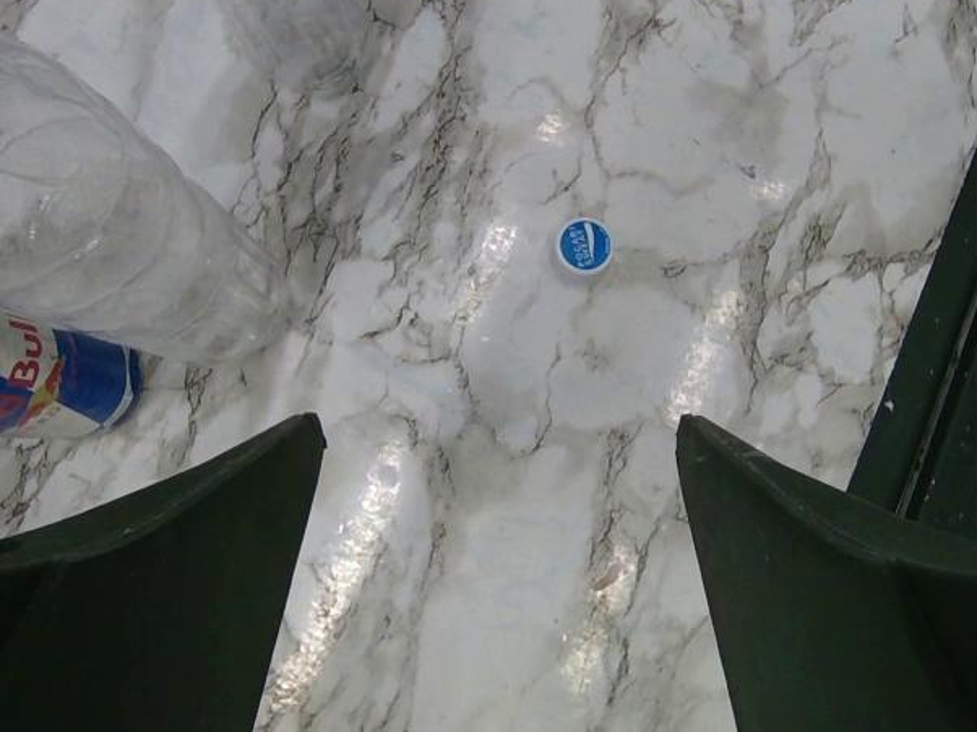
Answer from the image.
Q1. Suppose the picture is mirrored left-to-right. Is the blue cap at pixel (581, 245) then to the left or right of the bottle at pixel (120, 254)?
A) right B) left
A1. B) left

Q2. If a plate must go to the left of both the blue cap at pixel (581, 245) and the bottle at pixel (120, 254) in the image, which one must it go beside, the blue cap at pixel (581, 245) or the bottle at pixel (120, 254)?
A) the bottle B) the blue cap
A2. A) the bottle

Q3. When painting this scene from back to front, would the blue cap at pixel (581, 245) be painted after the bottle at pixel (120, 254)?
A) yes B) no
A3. B) no

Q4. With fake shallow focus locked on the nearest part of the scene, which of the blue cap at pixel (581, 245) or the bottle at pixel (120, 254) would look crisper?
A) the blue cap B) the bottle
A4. B) the bottle

